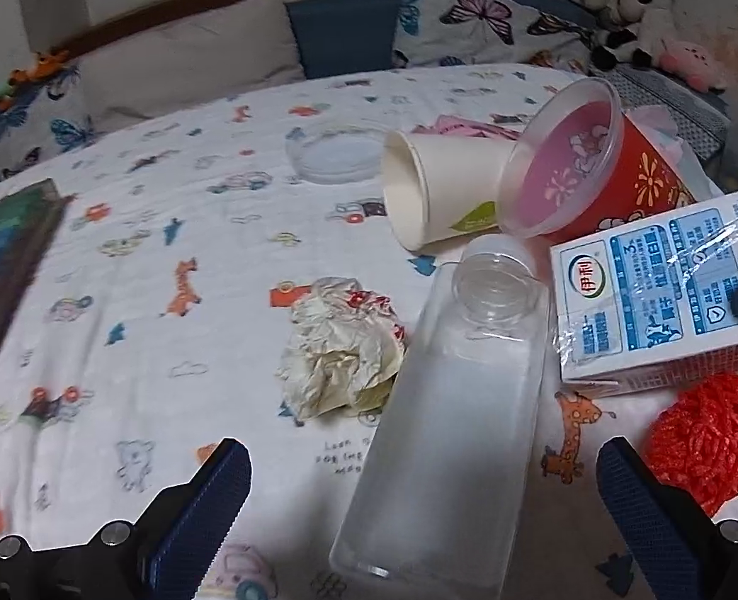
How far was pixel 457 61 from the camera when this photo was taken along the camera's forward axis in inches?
40.71

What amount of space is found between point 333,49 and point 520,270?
115.7 cm

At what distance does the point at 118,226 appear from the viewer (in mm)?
326

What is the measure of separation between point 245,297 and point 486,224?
147mm

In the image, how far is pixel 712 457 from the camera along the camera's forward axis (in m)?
0.11

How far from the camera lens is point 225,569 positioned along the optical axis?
0.469 ft

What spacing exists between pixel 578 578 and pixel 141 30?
1.71 m

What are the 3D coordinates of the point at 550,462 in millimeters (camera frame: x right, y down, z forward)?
(75, 68, 162)

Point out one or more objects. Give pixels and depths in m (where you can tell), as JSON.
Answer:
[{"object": "red cup", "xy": [583, 171]}, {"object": "white paper cup", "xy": [442, 193], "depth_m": 0.225}, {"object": "crumpled paper ball", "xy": [342, 355], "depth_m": 0.159}, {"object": "clear plastic bottle", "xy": [455, 419]}]

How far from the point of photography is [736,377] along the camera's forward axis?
0.409 feet

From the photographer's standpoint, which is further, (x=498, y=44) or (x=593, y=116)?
(x=498, y=44)

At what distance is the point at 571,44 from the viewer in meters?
1.03

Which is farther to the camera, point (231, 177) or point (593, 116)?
point (231, 177)

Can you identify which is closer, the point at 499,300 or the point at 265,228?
the point at 499,300

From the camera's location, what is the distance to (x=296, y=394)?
0.515ft

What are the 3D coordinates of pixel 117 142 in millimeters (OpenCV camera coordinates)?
(-328, -203, 469)

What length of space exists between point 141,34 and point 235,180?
995 millimetres

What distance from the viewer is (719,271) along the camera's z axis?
4.91 inches
